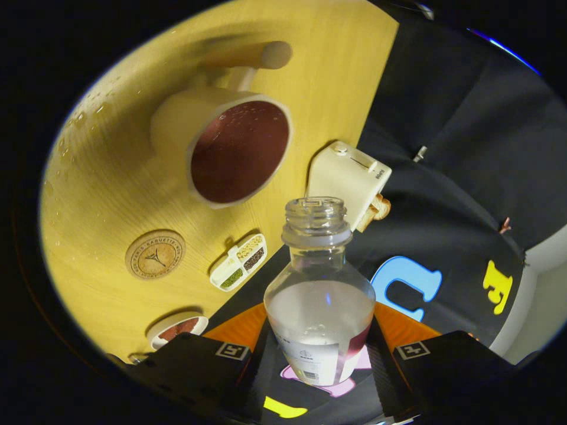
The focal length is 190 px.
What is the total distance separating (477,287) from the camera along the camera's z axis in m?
0.474

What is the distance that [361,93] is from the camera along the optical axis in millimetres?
374

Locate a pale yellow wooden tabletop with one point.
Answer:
[119, 177]

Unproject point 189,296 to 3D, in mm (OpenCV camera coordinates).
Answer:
(-196, 183, 318)

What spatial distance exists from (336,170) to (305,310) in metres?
0.340

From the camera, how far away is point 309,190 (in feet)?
1.562

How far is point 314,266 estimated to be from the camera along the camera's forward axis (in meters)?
0.091

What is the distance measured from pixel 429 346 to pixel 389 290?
633 mm

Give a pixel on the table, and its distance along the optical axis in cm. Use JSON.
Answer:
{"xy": [319, 88], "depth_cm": 26.9}

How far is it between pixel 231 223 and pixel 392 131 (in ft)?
3.009

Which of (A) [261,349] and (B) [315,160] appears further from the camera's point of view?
(B) [315,160]

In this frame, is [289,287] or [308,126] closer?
[289,287]

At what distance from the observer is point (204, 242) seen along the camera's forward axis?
11.60 inches

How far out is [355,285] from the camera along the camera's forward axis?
3.48 inches

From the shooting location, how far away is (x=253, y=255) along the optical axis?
0.427 metres

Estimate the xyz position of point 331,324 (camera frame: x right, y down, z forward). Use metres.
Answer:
(0.020, 0.063, 0.078)

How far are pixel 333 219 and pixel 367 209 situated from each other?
347 millimetres

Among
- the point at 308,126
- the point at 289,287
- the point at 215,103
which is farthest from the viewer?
the point at 308,126

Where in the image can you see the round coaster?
(155, 254)

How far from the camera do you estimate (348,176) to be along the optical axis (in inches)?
14.18
